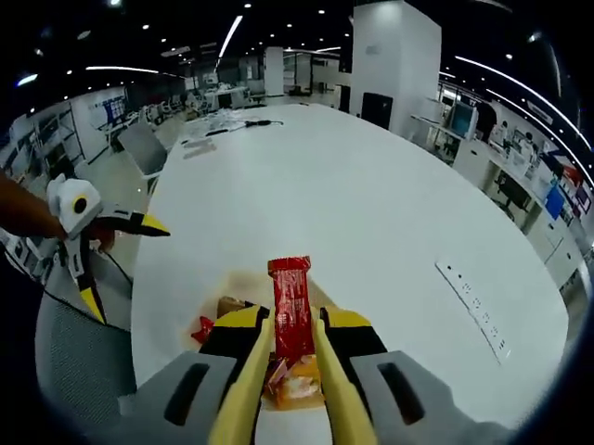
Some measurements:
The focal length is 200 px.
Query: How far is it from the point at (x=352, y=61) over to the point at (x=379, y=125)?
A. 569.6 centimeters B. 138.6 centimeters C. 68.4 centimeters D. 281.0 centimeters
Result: B
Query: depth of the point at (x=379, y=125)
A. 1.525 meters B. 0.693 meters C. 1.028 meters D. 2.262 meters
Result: D
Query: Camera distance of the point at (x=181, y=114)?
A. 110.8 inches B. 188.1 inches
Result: B
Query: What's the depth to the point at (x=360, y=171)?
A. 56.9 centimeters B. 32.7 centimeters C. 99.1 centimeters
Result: A
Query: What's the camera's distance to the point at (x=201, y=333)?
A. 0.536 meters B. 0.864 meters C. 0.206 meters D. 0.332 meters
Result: C
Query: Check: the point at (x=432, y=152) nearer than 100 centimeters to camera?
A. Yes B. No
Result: B
